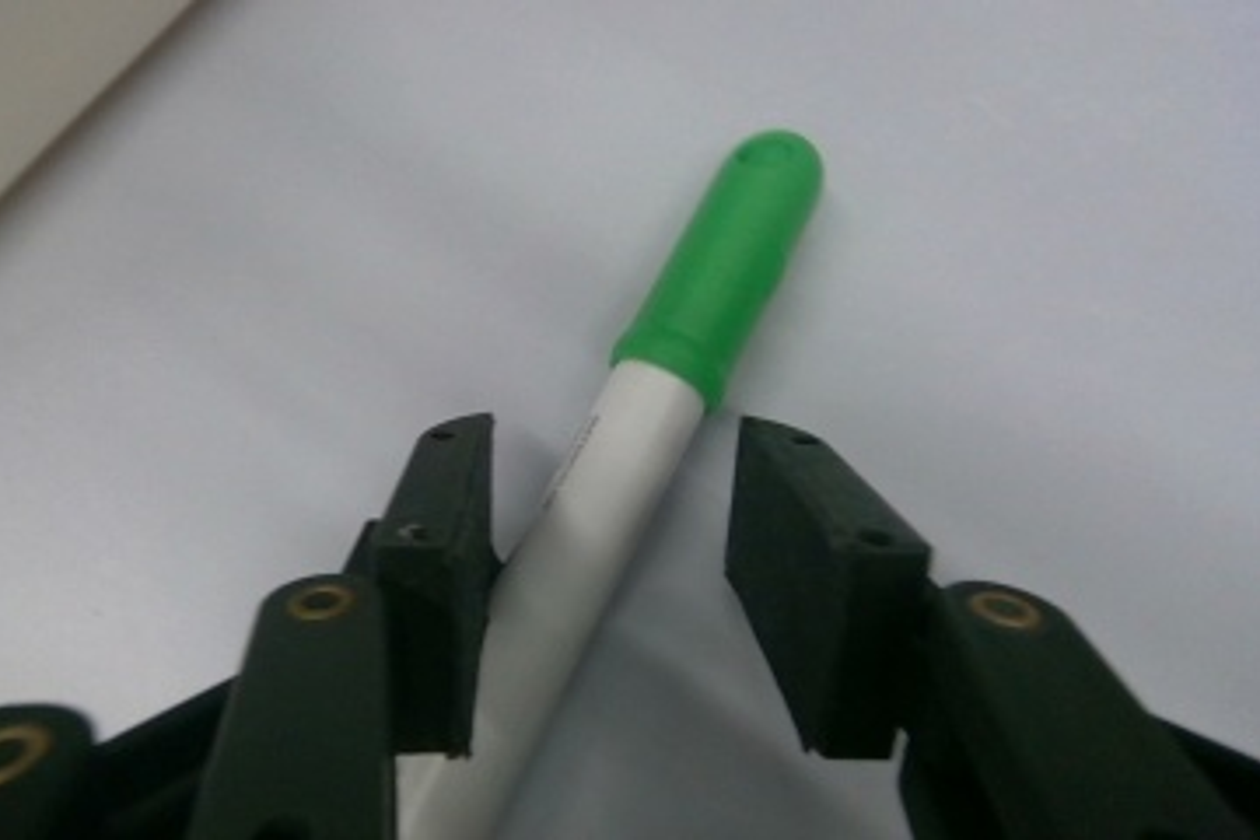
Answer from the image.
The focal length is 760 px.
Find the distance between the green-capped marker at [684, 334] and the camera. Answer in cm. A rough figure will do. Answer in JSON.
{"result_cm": 11}
